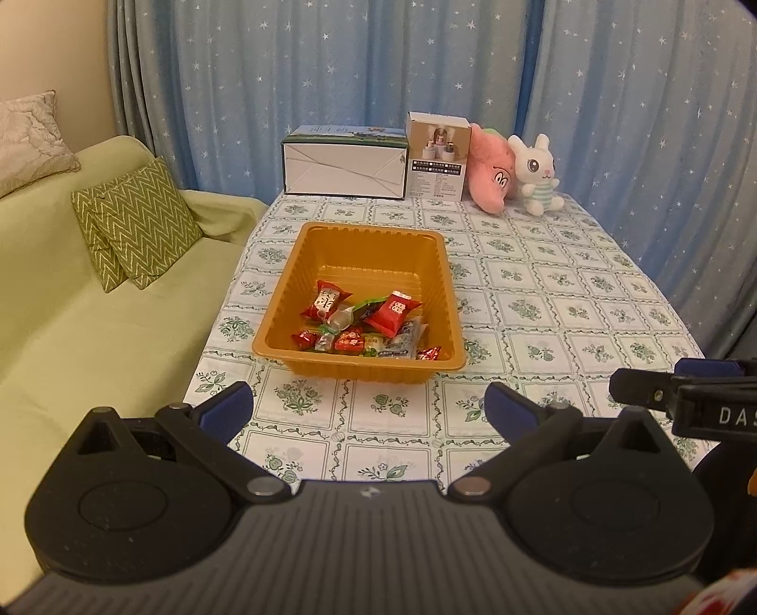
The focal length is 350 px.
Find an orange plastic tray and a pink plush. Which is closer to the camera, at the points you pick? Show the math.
Orange plastic tray: pixel (283, 308), depth ≈ 40.3 cm
Pink plush: pixel (489, 171), depth ≈ 74.5 cm
Depths: 40.3 < 74.5
Closer to the camera: orange plastic tray
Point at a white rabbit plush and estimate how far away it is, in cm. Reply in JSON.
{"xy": [537, 173], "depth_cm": 70.1}
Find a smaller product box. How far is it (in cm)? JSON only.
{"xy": [437, 159], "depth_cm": 73.0}
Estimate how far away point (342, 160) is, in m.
0.72
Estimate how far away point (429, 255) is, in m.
0.53
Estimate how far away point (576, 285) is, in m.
0.56
